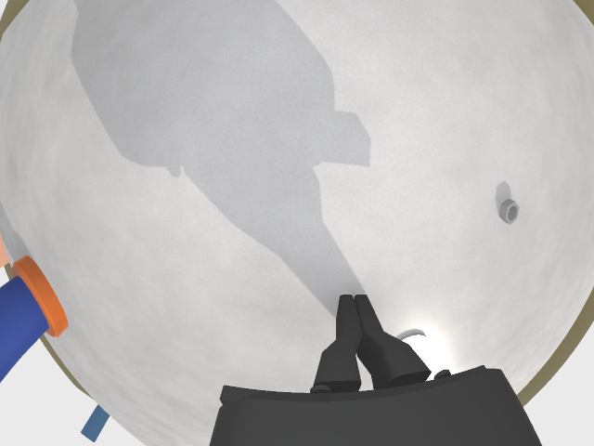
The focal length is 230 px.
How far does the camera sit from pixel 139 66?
0.066 meters

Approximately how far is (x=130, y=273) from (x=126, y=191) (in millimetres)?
46

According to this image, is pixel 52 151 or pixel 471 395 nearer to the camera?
pixel 471 395

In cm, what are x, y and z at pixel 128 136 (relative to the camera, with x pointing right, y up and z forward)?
(-7.3, 3.7, 7.7)

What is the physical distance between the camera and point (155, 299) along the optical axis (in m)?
0.105

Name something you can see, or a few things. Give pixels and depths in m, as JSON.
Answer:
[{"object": "nut", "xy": [512, 211], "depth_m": 0.074}, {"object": "coin", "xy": [416, 341], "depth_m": 0.101}]

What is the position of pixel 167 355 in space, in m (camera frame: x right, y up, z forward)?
(-0.088, -0.090, 0.123)

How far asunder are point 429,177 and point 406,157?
0.48 inches

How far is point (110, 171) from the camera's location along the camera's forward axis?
0.270 feet

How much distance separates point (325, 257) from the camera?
3.51 inches

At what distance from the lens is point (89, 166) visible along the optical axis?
0.269ft

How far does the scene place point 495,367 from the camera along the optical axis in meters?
0.118

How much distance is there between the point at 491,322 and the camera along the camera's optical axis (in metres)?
0.099

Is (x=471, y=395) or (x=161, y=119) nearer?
(x=471, y=395)

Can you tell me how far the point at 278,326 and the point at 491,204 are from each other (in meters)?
0.114

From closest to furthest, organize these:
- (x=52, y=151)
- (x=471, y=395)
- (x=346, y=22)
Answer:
(x=471, y=395) → (x=346, y=22) → (x=52, y=151)

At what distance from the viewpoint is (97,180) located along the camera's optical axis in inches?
3.31

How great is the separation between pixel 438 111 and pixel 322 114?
44 mm
